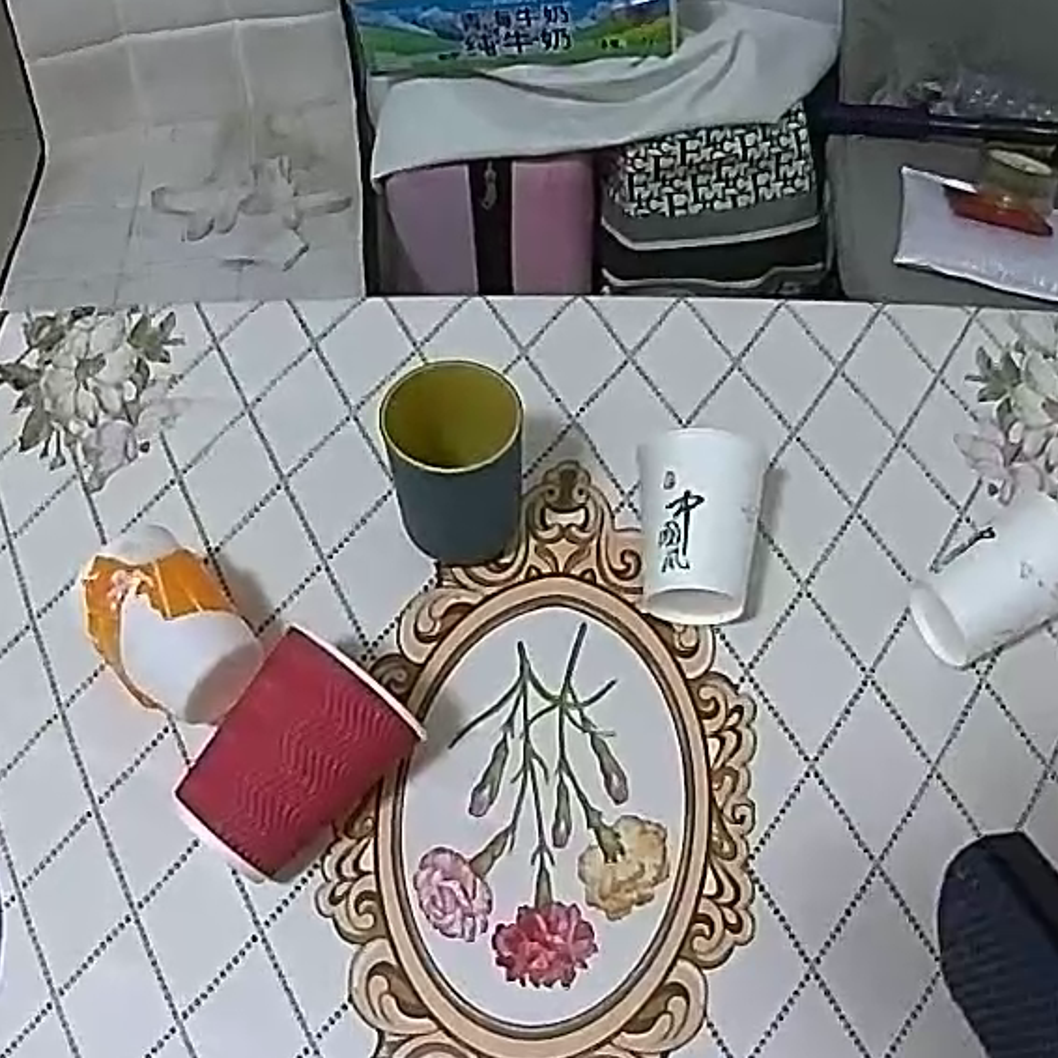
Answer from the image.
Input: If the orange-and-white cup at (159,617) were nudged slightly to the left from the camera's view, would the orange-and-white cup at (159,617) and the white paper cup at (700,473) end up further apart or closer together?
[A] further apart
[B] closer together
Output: A
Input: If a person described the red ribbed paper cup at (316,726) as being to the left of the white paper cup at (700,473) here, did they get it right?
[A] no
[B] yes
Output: B
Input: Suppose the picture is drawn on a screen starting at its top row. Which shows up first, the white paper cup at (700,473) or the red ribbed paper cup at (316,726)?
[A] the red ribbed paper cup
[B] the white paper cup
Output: B
